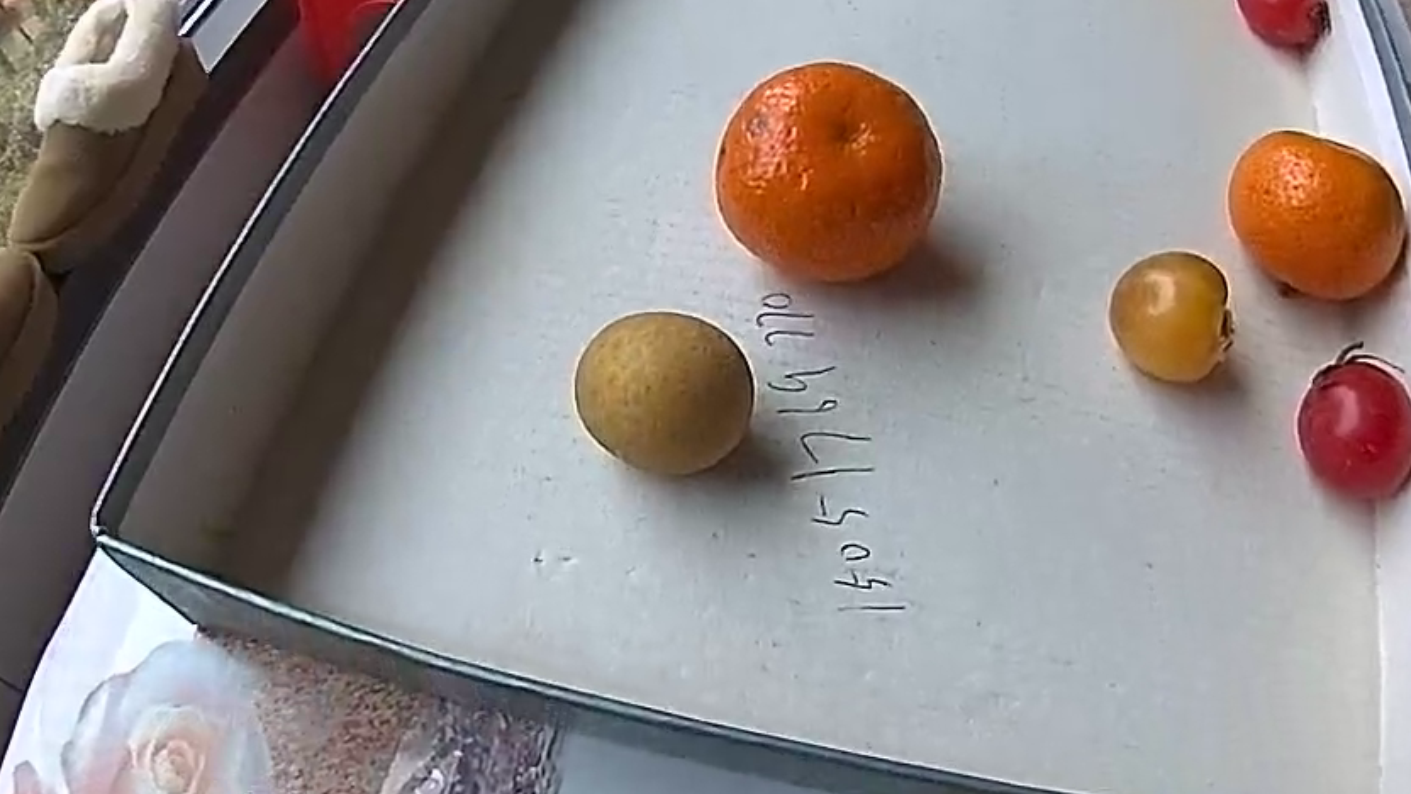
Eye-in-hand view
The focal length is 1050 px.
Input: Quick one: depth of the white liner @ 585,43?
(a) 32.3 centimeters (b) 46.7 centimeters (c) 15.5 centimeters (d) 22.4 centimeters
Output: d
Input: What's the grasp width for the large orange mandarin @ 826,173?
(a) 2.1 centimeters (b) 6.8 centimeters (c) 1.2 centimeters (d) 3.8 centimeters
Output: d
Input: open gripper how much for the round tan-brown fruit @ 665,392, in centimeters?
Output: 2.7 centimeters
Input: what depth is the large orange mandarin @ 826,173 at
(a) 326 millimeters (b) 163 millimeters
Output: b
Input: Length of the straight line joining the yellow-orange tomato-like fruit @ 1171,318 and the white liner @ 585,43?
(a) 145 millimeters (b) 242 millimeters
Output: a
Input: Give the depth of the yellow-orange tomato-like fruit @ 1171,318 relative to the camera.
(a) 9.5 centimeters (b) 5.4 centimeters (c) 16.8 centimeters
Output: c
